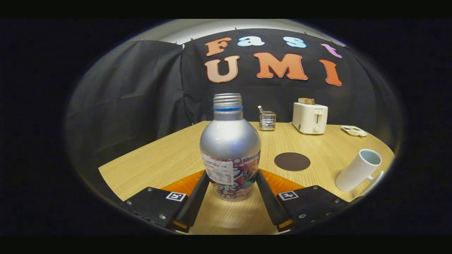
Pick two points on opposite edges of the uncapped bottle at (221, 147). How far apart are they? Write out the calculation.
Actual size ~ 6.3 cm
Edge pixels: (200, 147), (260, 147)
Size in pixels = 260 - 200 = 60 px
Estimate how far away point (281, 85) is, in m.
0.629
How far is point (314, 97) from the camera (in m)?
0.562
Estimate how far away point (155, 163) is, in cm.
27.7
